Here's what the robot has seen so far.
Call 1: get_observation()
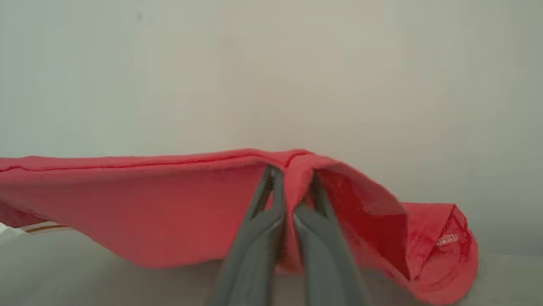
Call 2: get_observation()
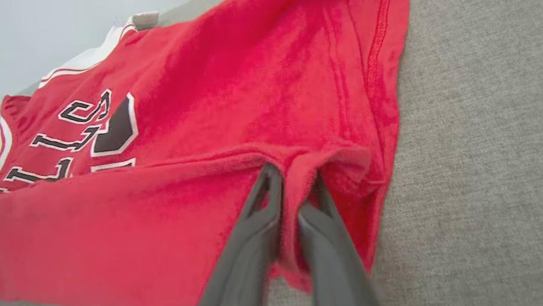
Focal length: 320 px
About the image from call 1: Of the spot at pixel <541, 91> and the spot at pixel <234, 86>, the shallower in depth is the spot at pixel <541, 91>.
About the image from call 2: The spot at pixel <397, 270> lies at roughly 11.6cm from the camera.
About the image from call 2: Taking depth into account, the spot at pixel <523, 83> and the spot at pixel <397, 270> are 9.4cm apart.
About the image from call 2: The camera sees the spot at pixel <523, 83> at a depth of 12.3cm.
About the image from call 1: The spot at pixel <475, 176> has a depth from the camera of 35.8cm.
